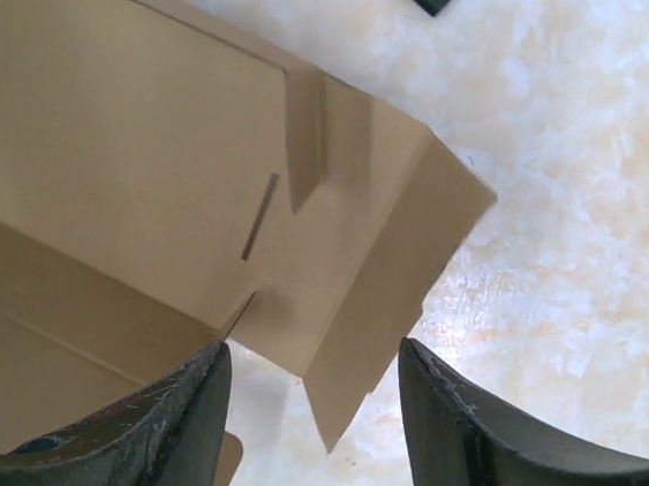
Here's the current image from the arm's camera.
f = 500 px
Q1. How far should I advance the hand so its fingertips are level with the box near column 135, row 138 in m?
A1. Projected onto the approach axis, the distance from the fingertips to the box near column 135, row 138 comes to 0.186 metres.

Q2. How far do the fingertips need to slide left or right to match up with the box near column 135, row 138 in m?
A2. To line the gripper up with the box near column 135, row 138, it needs to move 0.115 metres to the left.

